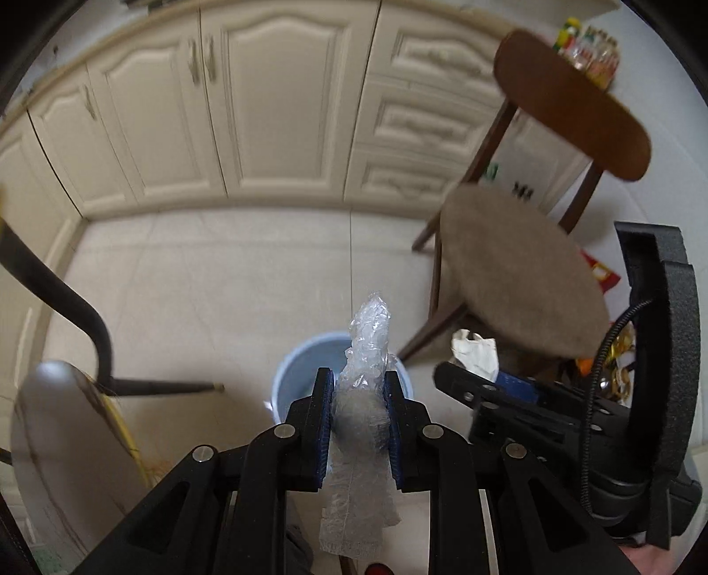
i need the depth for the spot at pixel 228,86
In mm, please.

Approximately 505 mm.

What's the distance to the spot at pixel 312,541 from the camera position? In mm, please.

That's 549 mm.

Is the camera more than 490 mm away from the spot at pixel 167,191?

yes

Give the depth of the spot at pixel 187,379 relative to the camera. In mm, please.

Looks like 681 mm.

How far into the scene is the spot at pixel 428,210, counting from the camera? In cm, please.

Close to 98.7 cm.

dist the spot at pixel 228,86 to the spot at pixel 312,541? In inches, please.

48.6 in

